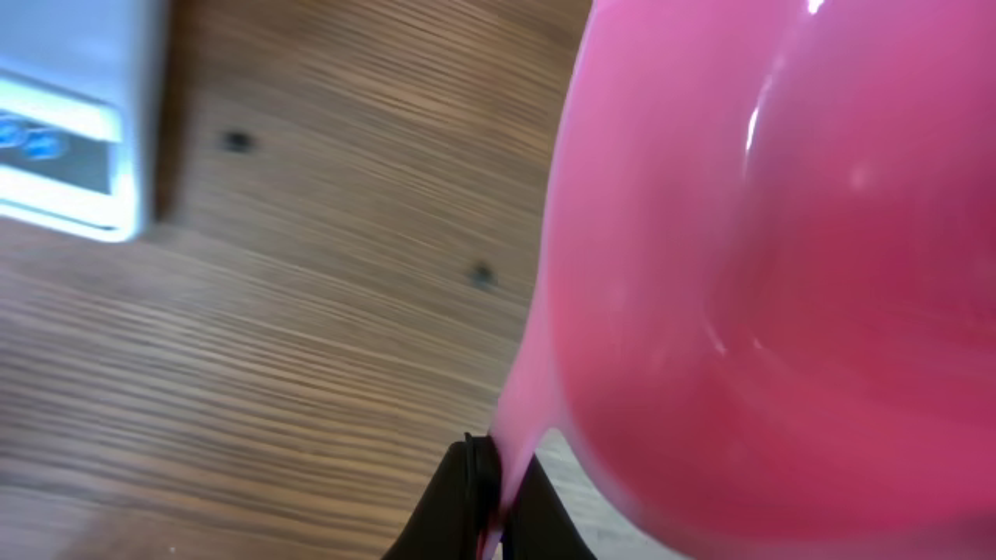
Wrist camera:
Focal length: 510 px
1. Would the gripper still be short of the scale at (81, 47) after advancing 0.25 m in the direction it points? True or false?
False.
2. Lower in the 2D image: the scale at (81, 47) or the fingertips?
The fingertips.
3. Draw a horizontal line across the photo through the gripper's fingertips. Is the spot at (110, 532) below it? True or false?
True.
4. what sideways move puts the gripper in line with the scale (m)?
left 0.151
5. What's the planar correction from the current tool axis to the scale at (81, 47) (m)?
left 0.151 and up 0.072
